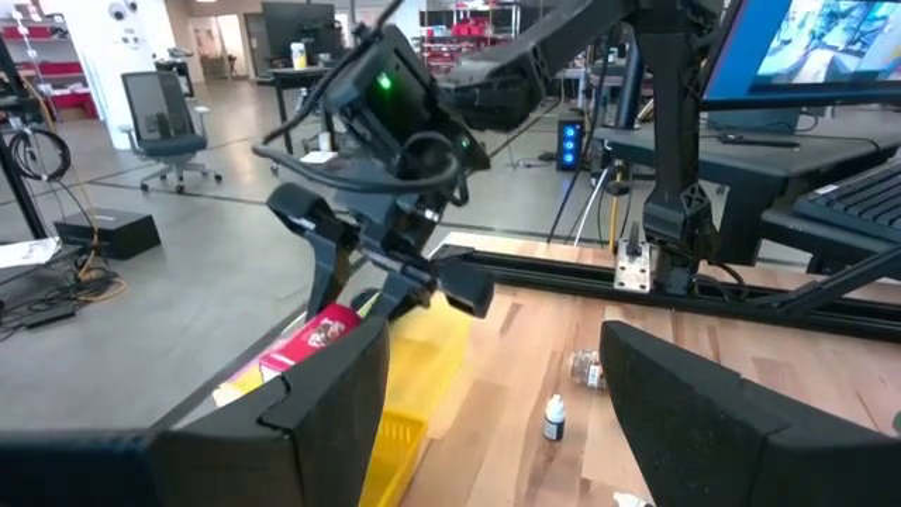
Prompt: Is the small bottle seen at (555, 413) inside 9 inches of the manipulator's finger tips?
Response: No

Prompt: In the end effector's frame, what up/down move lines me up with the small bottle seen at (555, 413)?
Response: 9.2 inches down

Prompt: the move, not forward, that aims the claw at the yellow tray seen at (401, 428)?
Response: 2.3 inches left / 8.9 inches down

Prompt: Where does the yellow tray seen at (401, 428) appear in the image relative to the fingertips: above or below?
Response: Below

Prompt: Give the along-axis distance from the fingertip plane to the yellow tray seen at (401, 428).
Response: About 9.1 inches

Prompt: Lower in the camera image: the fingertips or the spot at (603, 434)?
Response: The spot at (603, 434)

